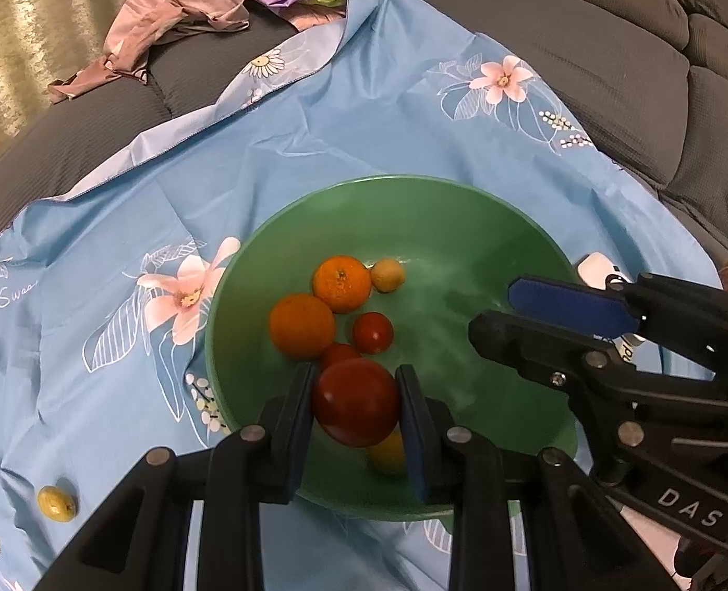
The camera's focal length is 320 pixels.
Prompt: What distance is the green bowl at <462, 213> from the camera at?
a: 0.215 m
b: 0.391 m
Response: a

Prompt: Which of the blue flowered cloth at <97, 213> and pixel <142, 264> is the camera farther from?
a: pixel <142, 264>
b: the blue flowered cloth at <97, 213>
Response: b

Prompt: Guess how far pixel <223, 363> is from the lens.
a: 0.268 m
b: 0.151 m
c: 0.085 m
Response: b

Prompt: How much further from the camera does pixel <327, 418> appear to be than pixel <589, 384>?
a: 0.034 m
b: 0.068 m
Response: a

